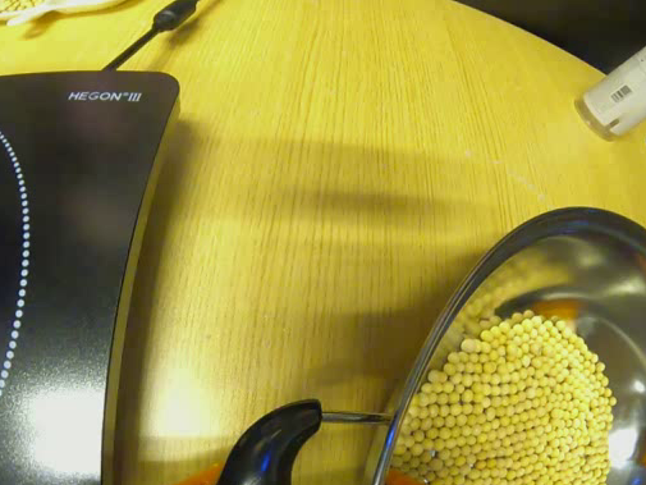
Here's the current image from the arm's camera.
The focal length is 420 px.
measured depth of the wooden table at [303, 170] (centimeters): 24.0
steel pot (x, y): [636, 298]
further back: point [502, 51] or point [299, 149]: point [502, 51]
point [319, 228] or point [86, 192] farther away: point [319, 228]
